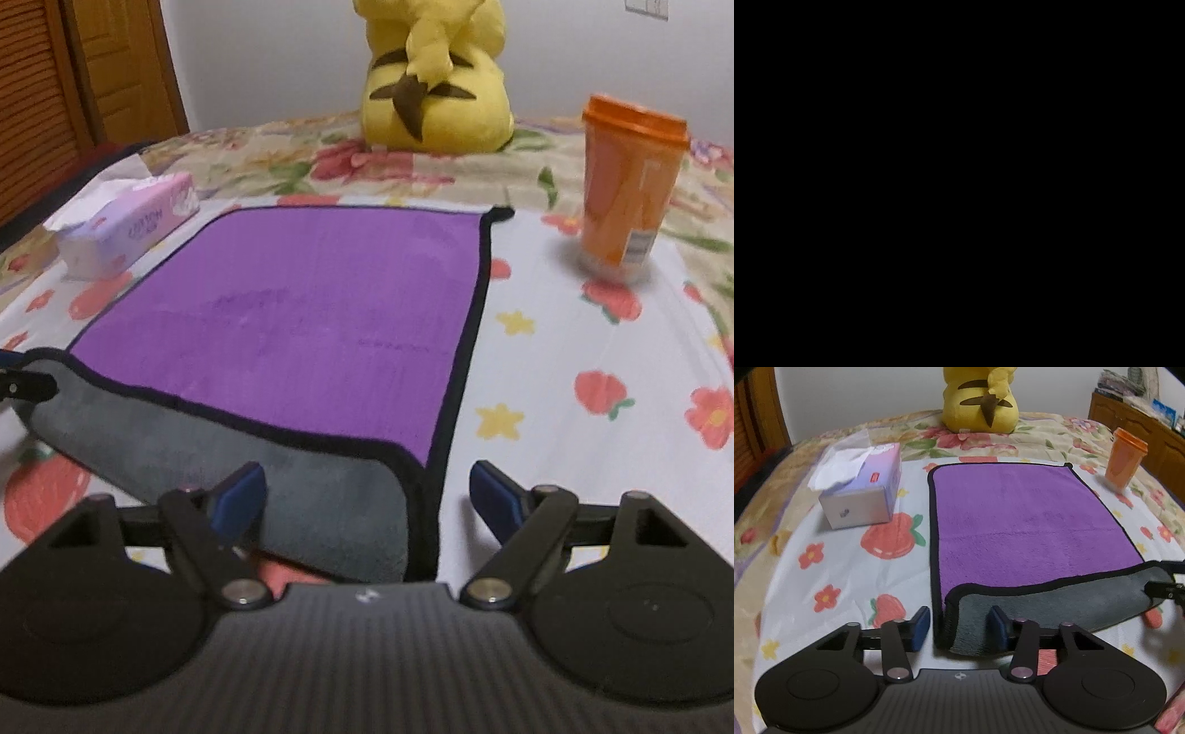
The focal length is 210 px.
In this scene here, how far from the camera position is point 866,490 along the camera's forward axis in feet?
0.700

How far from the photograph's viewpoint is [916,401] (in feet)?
3.749

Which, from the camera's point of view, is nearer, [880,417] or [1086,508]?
[1086,508]

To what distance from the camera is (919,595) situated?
190 millimetres

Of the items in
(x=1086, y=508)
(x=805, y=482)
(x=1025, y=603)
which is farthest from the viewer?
(x=805, y=482)

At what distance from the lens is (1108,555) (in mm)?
224

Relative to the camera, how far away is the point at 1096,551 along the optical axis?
0.745ft

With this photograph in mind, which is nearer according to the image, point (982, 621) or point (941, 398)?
point (982, 621)

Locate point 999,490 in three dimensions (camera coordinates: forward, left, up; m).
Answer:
(0.296, -0.056, 0.107)

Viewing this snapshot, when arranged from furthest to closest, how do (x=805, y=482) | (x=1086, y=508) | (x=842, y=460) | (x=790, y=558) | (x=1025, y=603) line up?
(x=805, y=482)
(x=1086, y=508)
(x=842, y=460)
(x=790, y=558)
(x=1025, y=603)

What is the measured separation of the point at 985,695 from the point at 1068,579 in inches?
7.01

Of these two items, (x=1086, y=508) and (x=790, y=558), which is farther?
(x=1086, y=508)

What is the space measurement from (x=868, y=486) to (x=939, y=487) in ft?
0.378

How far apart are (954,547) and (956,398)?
0.511 metres

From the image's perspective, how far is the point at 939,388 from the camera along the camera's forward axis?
108.9 centimetres

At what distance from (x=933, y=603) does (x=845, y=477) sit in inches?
7.19

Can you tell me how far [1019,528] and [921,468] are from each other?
0.717 ft

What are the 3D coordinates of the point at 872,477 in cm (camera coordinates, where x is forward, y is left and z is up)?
(22.0, 10.7, 10.1)

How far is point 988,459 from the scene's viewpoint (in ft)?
1.219

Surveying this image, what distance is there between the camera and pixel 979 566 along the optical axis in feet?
0.678

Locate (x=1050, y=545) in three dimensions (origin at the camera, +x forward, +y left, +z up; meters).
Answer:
(0.229, -0.104, 0.020)

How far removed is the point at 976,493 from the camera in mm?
288

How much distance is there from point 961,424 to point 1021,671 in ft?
2.011
